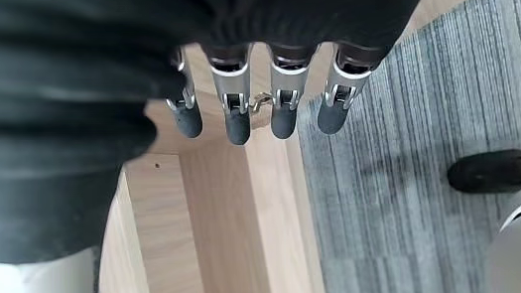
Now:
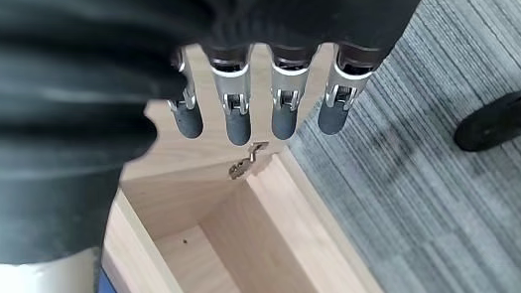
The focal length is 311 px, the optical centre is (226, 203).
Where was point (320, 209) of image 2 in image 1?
[299, 191]
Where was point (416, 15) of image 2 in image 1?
[468, 34]
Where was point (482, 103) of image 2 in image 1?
[488, 149]
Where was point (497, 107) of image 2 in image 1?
[499, 158]
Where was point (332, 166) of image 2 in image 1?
[327, 155]
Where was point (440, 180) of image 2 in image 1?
[417, 205]
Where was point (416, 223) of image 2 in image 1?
[378, 237]
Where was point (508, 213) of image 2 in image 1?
[462, 258]
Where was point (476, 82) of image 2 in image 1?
[492, 127]
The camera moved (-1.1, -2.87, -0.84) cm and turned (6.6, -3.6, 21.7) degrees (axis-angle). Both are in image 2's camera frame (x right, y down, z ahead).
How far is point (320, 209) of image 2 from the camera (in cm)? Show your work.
Match in image 1: (299, 191)
Lens distortion: small
Corrected for the turn = (299, 191) rotated by (-6.6, 3.6, -21.7) degrees = (316, 196)
Disparity in y = 196 - 209 = -13 px
Pixels from centre = 196 - 203 = -7 px
Depth = (focal length * move down - pixels from centre * move ahead) / disparity = (311 * (-2.87) - (-7) * (-0.84)) / (-13) = (-892.57 - 5.88) / (-13) = -898.45 / (-13) = 69.1 cm
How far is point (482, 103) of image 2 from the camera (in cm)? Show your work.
Match in image 1: (488, 149)
Lens distortion: small
Corrected for the turn = (488, 149) rotated by (-6.6, 3.6, -21.7) degrees = (480, 84)
Disparity in y = 84 - 103 = -19 px
Pixels from centre = 84 - 203 = -119 px
Depth = (focal length * move down - pixels from centre * move ahead) / disparity = (311 * (-2.87) - (-119) * (-0.84)) / (-19) = (-892.57 - 99.96) / (-19) = -992.53 / (-19) = 52.2 cm
